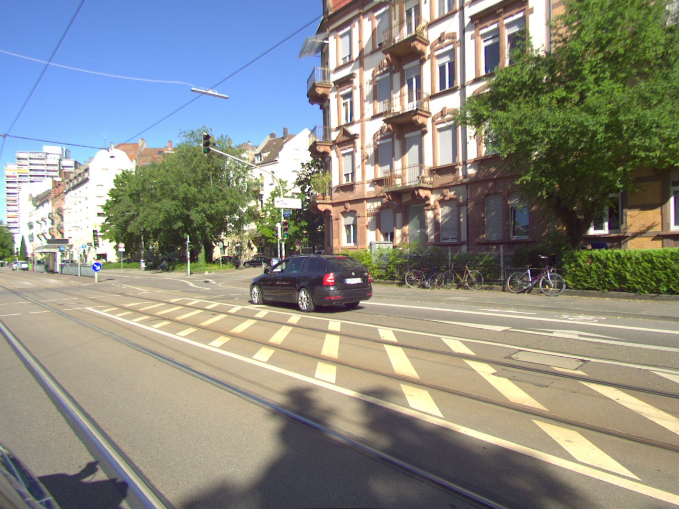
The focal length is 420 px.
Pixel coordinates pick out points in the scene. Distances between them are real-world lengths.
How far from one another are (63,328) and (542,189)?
518 inches

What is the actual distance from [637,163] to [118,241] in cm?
5945

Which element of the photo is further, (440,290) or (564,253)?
(440,290)

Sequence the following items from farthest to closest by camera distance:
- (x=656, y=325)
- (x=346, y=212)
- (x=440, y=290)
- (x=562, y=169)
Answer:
(x=346, y=212) > (x=440, y=290) > (x=562, y=169) > (x=656, y=325)

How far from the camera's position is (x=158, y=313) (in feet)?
41.7

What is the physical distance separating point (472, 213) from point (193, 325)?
14.1 meters

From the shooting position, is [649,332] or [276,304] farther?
[276,304]

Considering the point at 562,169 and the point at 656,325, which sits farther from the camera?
the point at 562,169

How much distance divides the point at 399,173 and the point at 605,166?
12203 mm

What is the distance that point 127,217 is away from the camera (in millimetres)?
51355

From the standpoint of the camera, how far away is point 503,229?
1850 cm

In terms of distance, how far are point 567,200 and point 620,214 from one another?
4.49 meters

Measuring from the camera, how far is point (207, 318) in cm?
1141

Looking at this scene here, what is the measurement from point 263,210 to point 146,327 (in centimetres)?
5863

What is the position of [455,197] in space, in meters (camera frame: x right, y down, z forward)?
(5.63, -2.69, 20.50)

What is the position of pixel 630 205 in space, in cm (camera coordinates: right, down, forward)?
(1050, -170, 1512)

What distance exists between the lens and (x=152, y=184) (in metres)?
38.3

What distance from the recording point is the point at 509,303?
11.5m

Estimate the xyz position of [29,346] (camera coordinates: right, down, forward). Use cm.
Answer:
(-585, 169, 807)

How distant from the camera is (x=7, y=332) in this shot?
10034 mm

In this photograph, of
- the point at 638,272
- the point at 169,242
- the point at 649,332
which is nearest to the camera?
the point at 649,332

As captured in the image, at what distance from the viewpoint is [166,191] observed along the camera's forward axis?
3593 cm

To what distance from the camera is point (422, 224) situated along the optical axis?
22281 millimetres
